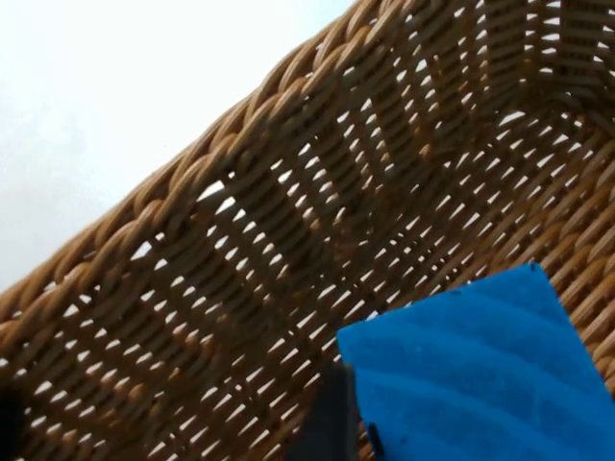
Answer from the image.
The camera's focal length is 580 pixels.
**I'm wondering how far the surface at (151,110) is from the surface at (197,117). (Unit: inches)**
1.4 inches

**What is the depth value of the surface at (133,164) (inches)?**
14.9 inches

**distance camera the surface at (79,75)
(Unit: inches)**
16.7 inches

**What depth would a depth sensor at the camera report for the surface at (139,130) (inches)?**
15.4 inches

